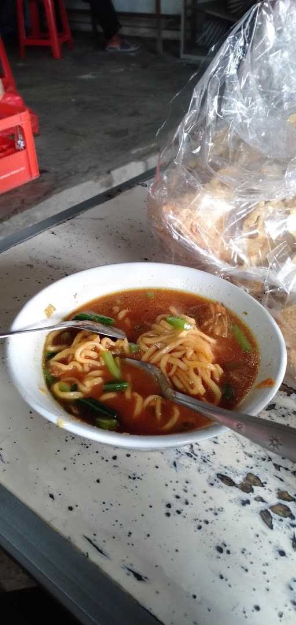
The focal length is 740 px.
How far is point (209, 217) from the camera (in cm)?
58.8
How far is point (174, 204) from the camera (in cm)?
60.3
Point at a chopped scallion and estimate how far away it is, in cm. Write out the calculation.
Position in the image: (97, 407)
Opposite edges: (76, 399), (117, 415)
Span in the image = sqrt((117 - 76)^2 + (415 - 399)^2) = 44 px
Real span ≈ 2.8 cm
Distance = focal length * real span / span in the image = 740 * 2.8 / 44 = 47.1 cm
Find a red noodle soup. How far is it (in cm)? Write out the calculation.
Position in the image: (160, 341)
Opposite edges: (45, 375), (257, 347)
Span in the image = sqrt((257 - 45)^2 + (375 - 347)^2) = 214 px
Real span ≈ 14.7 cm
Distance = focal length * real span / span in the image = 740 * 14.7 / 214 = 50.8 cm
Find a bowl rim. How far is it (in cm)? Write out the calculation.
Position in the image: (145, 439)
Opposite edges: (15, 386), (285, 363)
Span in the image = sqrt((285 - 15)^2 + (386 - 363)^2) = 271 px
Real span ≈ 15.5 cm
Distance = focal length * real span / span in the image = 740 * 15.5 / 271 = 42.3 cm
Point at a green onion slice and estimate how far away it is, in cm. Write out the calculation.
Position in the image: (94, 318)
Opposite edges: (73, 317), (114, 321)
Span in the image = sqrt((114 - 73)^2 + (321 - 317)^2) = 41 px
Real span ≈ 3.0 cm
Distance = focal length * real span / span in the image = 740 * 3.0 / 41 = 54.1 cm
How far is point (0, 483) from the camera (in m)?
0.463
